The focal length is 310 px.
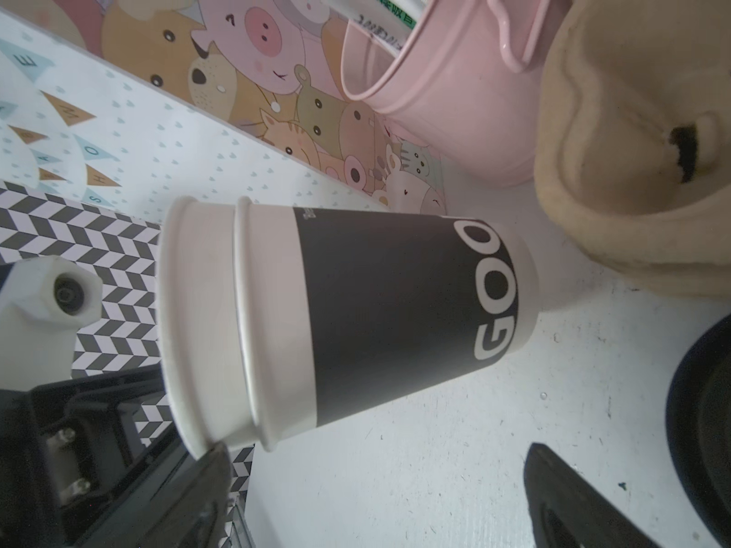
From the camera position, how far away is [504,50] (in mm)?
134

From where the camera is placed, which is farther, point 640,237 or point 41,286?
point 41,286

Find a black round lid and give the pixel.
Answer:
[728, 427]

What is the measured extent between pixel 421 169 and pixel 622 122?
0.489ft

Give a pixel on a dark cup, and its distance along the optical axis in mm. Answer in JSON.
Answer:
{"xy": [400, 308], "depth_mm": 100}

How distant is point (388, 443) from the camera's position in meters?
0.25

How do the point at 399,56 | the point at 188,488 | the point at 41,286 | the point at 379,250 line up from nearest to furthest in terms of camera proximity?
the point at 188,488 < the point at 379,250 < the point at 399,56 < the point at 41,286

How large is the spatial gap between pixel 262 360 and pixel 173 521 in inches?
1.50

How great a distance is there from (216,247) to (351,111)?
0.15 m

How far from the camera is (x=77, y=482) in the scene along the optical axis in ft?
0.41

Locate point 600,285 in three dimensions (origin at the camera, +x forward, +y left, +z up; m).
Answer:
(0.147, -0.112, -0.005)

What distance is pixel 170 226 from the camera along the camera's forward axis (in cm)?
8.5

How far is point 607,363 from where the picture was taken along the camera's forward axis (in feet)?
0.46

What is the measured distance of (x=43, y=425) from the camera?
128 millimetres

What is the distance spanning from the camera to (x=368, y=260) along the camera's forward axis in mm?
100

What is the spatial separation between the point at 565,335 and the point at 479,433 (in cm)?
7.6

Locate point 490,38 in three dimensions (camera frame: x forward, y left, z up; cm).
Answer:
(13.1, -5.2, 9.1)

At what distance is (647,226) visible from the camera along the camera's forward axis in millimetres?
76

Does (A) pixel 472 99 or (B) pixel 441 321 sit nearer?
(B) pixel 441 321
